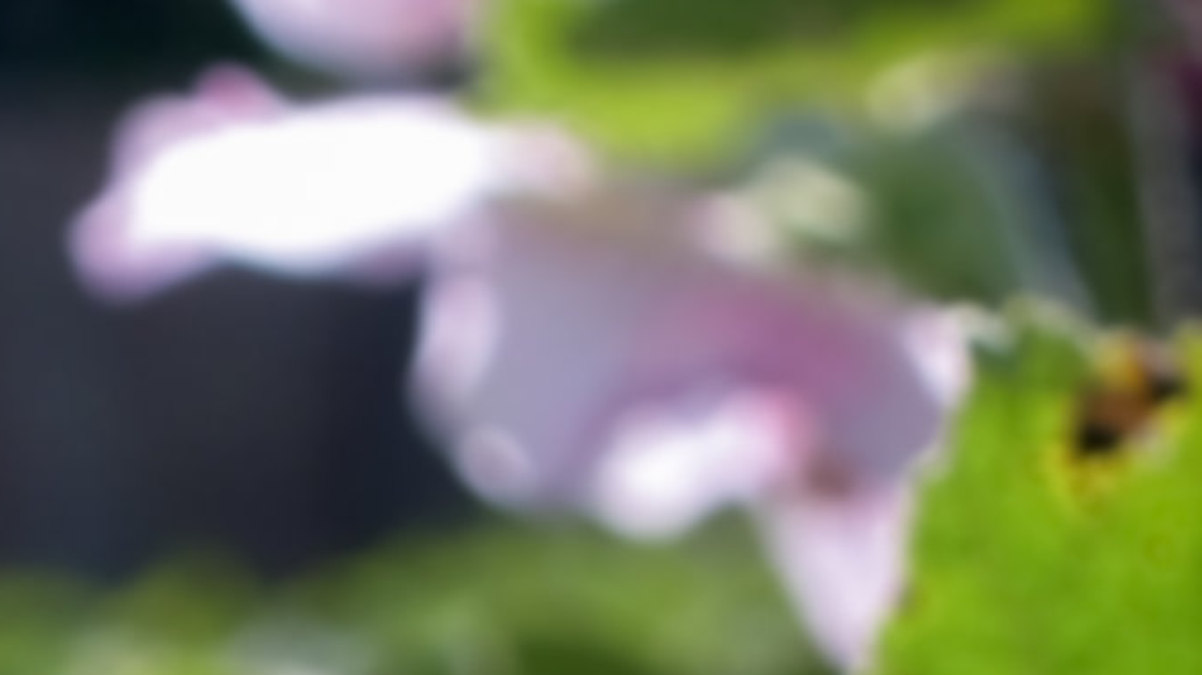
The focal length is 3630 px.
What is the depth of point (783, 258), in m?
0.16
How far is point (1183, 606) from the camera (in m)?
0.12
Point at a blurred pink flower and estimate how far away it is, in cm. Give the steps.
Position in the image: (561, 324)
Edge pixels: (126, 124), (905, 477)
Size in the image = √((905 − 126)² + (477 − 124)²) = 855 px
True size ≈ 3.8 cm
Depth = focal length × true size / size in the image = 3630 × 3.8 / 855 = 16.1 cm
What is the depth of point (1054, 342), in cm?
11.9
